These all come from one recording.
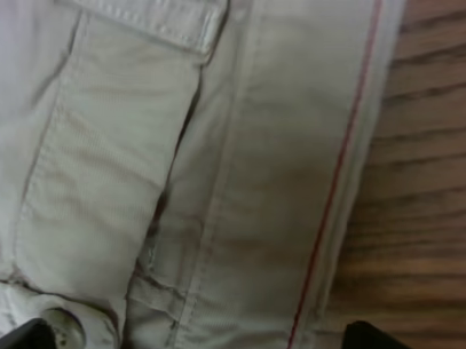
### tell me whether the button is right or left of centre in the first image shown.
left

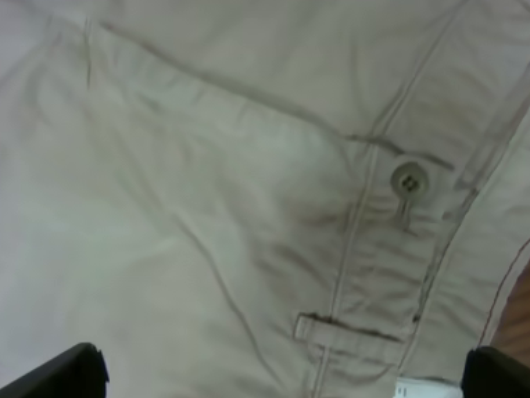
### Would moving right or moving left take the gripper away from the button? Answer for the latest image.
left

